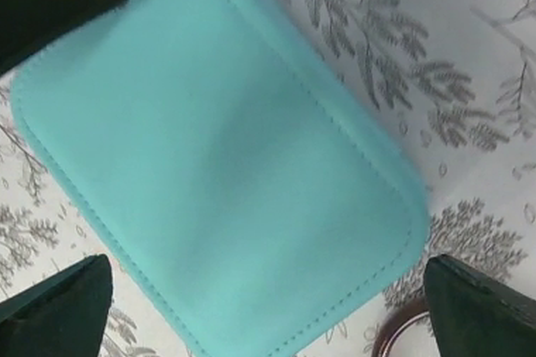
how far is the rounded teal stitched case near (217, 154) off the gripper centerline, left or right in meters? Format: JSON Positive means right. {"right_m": -0.019}
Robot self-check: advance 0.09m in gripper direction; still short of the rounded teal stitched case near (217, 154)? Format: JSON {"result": false}
